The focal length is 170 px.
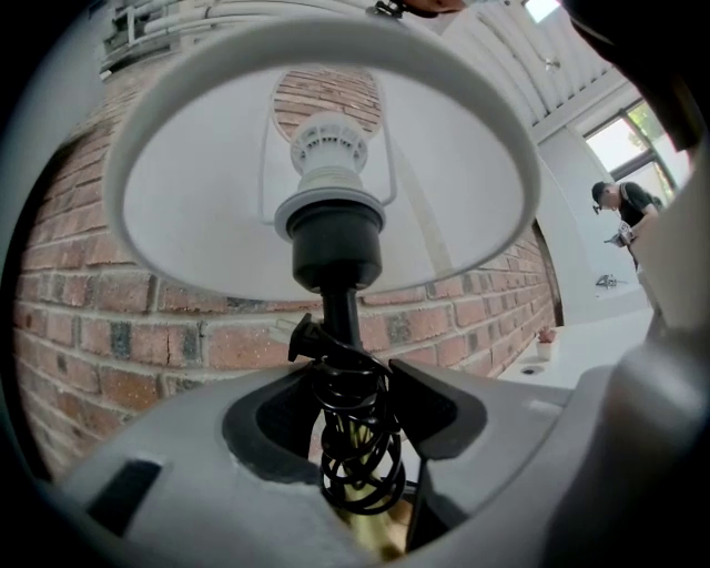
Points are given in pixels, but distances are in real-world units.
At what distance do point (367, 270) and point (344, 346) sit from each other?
42mm

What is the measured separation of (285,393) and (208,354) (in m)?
0.14

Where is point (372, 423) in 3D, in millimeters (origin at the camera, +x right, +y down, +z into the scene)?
(9, 81, 80)

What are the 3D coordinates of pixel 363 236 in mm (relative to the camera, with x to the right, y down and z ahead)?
(4, -23, 82)

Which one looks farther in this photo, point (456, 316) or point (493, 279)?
point (493, 279)

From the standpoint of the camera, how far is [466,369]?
255 mm

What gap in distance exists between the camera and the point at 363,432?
78 mm

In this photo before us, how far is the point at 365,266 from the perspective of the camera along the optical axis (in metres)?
0.08

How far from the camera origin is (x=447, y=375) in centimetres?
7.4

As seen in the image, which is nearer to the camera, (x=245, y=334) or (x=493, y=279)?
(x=245, y=334)

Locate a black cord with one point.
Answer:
(357,433)

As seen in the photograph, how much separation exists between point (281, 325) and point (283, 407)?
115 millimetres

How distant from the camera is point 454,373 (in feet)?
0.25

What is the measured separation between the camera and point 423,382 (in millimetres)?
73

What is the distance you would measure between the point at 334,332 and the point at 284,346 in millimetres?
107

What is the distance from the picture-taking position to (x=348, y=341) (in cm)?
8.9

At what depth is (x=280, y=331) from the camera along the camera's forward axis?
0.548 ft
